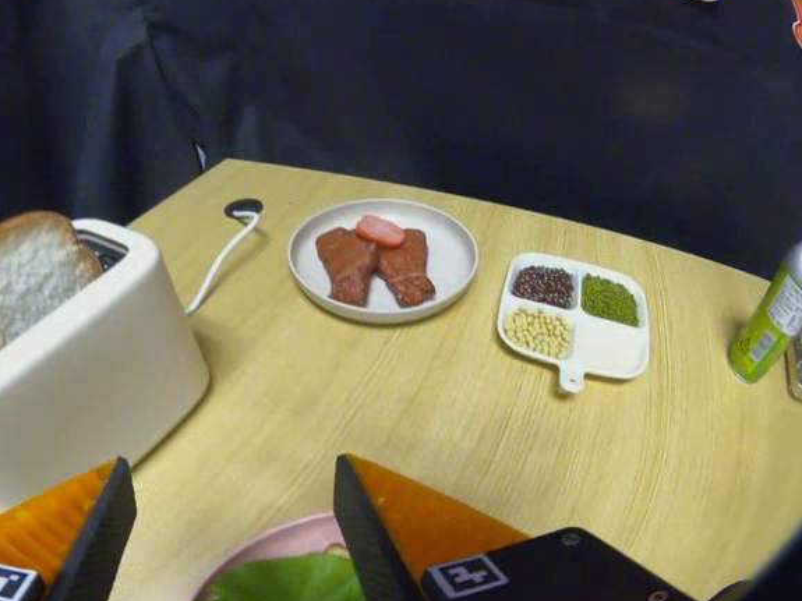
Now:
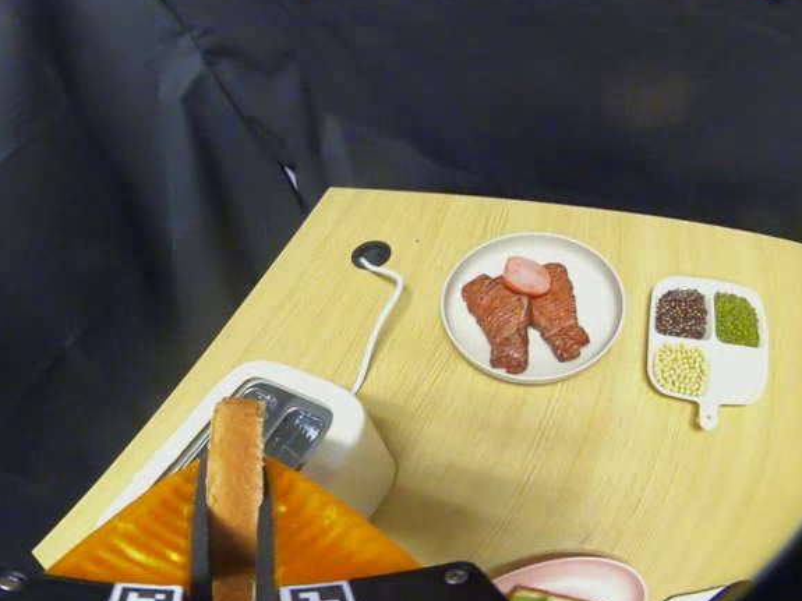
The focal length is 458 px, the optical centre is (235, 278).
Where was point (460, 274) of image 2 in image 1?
[317, 224]
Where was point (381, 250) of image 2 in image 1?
[254, 206]
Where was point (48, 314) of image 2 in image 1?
out of view
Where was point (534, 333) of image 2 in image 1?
[378, 280]
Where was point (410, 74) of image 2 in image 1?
[327, 67]
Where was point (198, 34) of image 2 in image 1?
[149, 8]
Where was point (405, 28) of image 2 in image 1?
[331, 24]
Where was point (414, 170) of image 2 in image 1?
[313, 161]
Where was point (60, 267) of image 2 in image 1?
out of view
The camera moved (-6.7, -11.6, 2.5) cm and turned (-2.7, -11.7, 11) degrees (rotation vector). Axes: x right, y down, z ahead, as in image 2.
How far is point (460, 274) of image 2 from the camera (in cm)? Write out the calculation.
Match in image 1: (317, 224)
Lens distortion: too large to triangulate
Depth by eye ≈ 46.1 cm
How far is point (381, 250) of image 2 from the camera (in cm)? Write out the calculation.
Match in image 1: (254, 206)
Lens distortion: too large to triangulate
Depth by eye ≈ 57.9 cm
